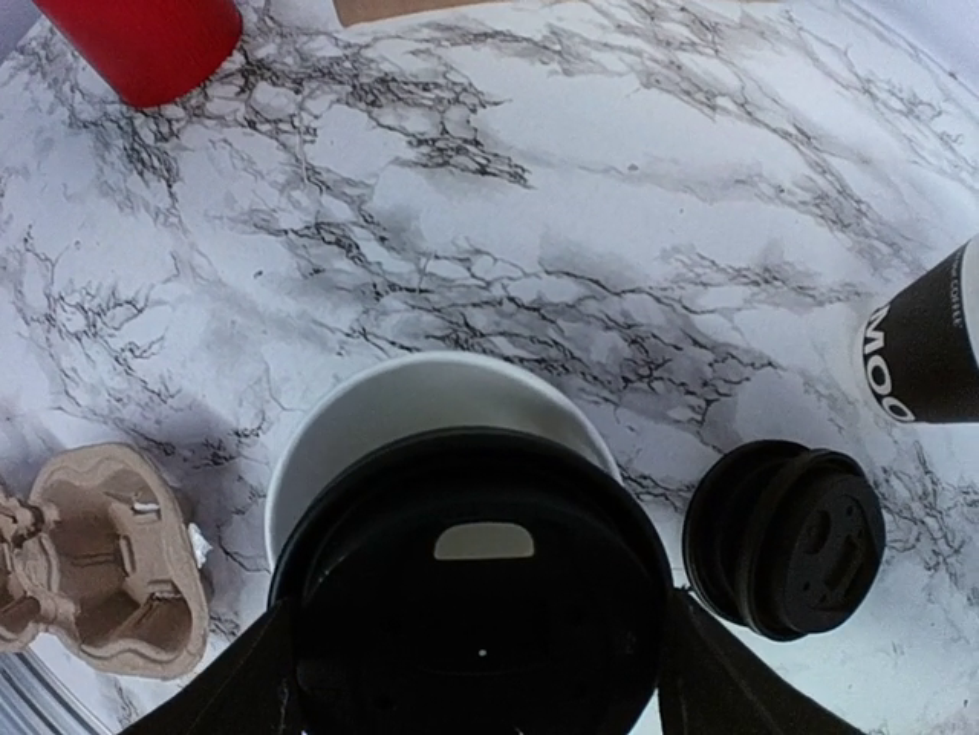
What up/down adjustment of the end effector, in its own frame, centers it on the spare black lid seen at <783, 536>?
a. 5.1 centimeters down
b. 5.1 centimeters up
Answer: a.
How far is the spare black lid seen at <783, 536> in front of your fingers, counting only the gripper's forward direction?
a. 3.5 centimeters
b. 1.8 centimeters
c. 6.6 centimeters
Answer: c.
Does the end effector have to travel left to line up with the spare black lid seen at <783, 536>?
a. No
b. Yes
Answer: a.
